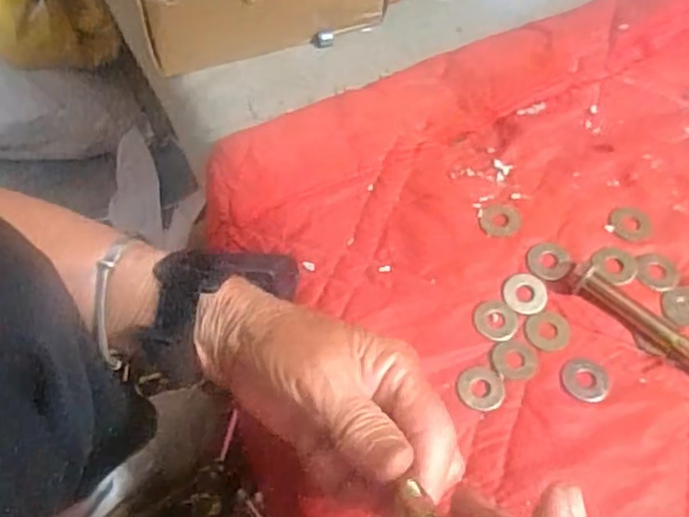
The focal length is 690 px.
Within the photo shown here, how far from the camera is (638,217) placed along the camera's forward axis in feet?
1.394

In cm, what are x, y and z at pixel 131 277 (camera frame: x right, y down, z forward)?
(-10.4, 0.9, 33.0)

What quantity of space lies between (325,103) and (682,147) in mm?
233

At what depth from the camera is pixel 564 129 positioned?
0.457 m

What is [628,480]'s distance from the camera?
346 mm

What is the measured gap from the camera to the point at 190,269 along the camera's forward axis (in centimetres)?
32.9

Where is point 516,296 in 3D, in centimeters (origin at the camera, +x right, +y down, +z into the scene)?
(9.8, 2.2, 40.0)

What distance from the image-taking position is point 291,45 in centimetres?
51.8

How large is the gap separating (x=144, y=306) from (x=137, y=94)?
0.747m

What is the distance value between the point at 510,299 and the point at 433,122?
0.455 ft

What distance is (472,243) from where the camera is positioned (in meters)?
0.420

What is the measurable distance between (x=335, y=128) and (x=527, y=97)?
0.425ft

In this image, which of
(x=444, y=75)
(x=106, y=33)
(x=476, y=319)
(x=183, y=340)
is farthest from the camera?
(x=106, y=33)

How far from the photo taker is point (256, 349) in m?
0.297

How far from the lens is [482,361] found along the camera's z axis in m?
0.381

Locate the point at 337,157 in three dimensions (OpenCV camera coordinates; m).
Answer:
(-0.005, -0.066, 0.454)

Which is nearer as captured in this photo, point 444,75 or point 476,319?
point 476,319

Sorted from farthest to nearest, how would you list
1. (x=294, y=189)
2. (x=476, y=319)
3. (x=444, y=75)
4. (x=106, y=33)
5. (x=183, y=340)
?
(x=106, y=33)
(x=444, y=75)
(x=294, y=189)
(x=476, y=319)
(x=183, y=340)

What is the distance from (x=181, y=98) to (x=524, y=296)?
29.4 centimetres

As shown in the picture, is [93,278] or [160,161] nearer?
[93,278]

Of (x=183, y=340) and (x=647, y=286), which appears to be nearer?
(x=183, y=340)

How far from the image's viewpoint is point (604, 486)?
13.52 inches

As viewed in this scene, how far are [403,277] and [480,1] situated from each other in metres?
0.259
